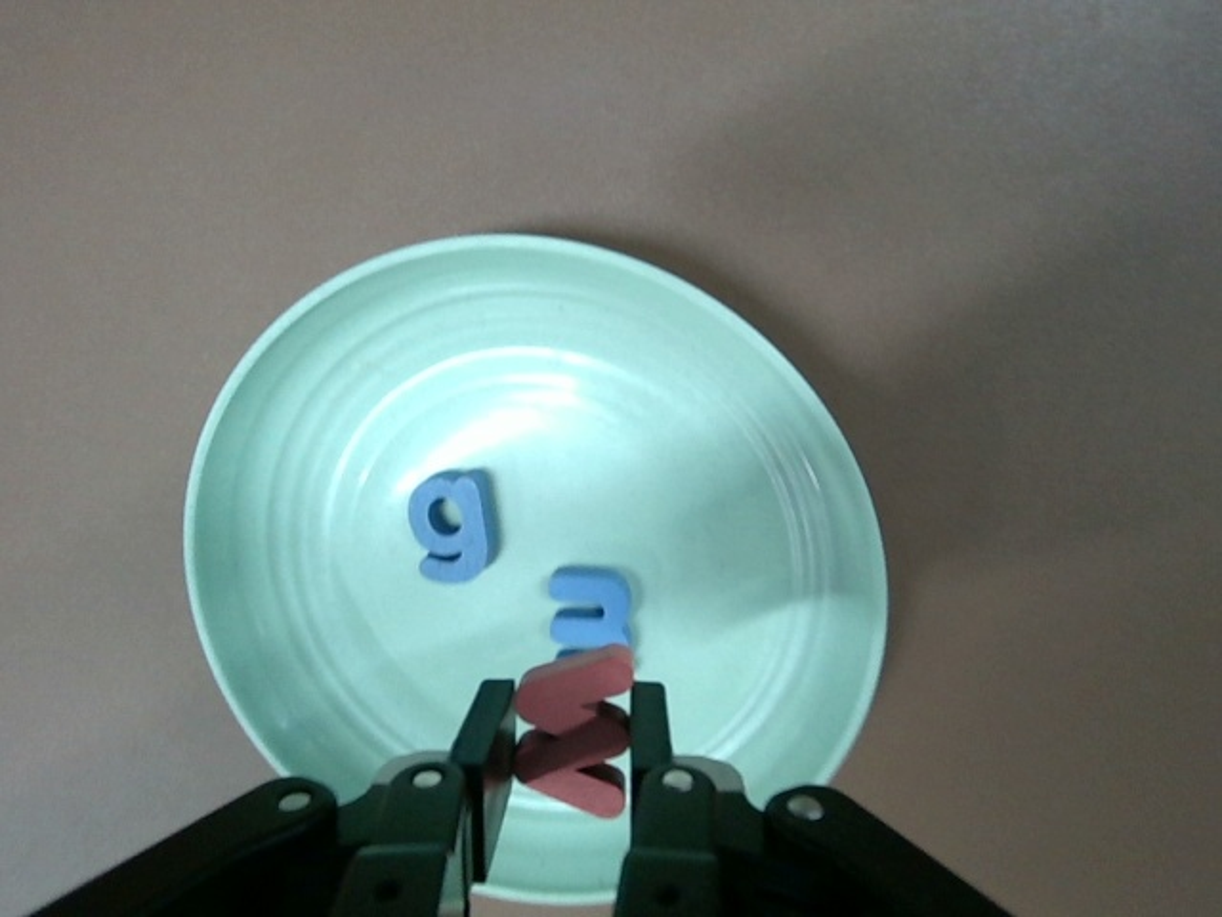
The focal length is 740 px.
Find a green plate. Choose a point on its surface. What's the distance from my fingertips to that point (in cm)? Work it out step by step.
Where the fingertips would meet: pixel (570, 746), depth ≈ 16.4 cm
Green plate: pixel (652, 444), depth ≈ 21.2 cm
Forward = object depth - fingertip depth = 21.2 - 16.4 = 4.8 cm
Right of the fingertips ≈ 2.0 cm
Down from the fingertips ≈ -6.9 cm
Straight-line distance = √(forward² + right² + down²) = √(4.8² + 2.0² + (-6.9)²) = 8.6 cm
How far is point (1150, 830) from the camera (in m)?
0.223
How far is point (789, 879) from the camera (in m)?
0.105
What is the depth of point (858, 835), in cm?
10.3
